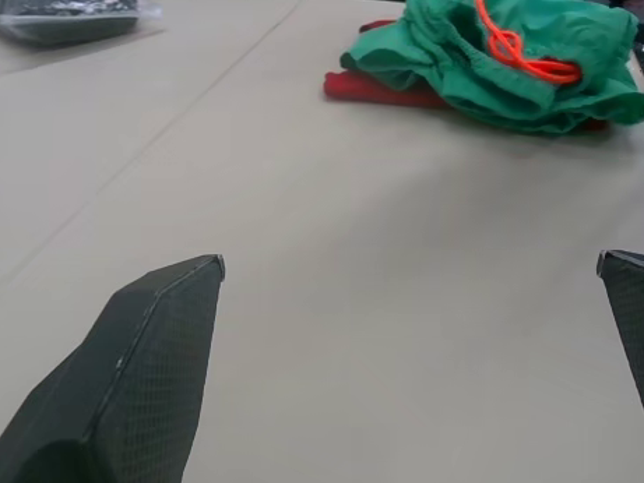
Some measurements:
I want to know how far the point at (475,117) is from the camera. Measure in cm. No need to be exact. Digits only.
43
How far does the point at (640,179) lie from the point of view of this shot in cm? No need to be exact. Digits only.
37
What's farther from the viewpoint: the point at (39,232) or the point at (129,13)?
point at (129,13)
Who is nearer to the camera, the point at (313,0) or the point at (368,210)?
point at (368,210)
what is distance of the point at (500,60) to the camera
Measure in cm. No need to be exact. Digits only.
41
